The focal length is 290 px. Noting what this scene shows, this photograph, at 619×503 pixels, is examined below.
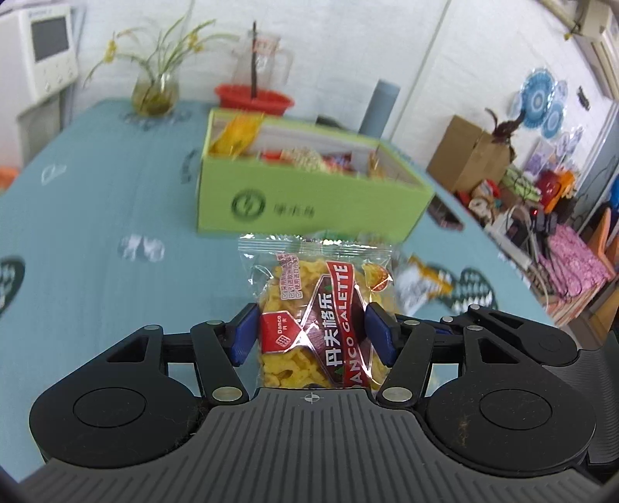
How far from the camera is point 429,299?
1.084ft

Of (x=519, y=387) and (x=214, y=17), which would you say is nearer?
(x=519, y=387)

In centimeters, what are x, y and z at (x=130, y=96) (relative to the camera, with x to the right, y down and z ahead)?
(-47.2, -37.3, 55.4)

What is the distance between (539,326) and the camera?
14.2 centimetres

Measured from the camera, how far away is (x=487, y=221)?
2.681ft

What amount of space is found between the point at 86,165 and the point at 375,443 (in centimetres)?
46.9

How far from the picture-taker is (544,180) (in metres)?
1.243

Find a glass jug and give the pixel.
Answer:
(265, 64)

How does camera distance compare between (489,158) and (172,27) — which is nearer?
(172,27)

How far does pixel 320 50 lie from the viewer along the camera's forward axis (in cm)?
63.7

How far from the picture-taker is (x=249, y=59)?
1.781 ft

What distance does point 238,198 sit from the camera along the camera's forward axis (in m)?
0.279

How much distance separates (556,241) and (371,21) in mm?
1351

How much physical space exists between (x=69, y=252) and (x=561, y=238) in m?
1.964

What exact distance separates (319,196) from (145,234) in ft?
0.630

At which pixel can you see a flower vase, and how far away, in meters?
[155, 93], 0.474 meters

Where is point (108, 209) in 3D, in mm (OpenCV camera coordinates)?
(-242, -38, 271)

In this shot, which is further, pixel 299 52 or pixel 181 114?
pixel 299 52

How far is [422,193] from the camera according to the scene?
34.5 centimetres

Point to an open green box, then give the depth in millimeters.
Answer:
[310, 201], 307 millimeters

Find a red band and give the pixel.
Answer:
(317,309)

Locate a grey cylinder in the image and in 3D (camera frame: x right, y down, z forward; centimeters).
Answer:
(380,103), at (15.8, -33.6, 63.2)
